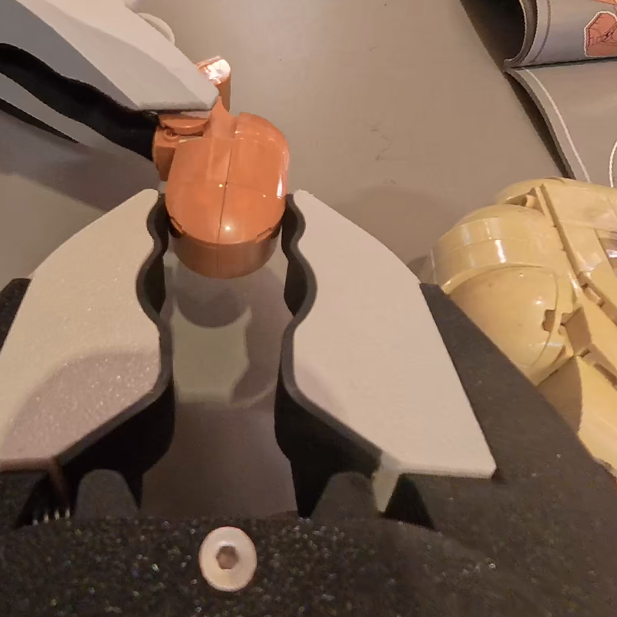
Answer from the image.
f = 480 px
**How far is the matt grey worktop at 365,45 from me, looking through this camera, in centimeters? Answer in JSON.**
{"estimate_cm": 27.1}

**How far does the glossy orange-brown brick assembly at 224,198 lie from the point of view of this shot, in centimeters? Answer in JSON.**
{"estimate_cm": 11.6}

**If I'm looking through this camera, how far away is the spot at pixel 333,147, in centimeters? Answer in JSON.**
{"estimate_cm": 23.8}

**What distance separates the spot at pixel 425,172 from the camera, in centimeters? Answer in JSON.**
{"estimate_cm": 23.6}

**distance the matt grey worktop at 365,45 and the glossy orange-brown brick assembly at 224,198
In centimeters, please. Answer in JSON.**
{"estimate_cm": 20.9}

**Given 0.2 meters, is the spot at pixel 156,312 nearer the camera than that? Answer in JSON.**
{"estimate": true}

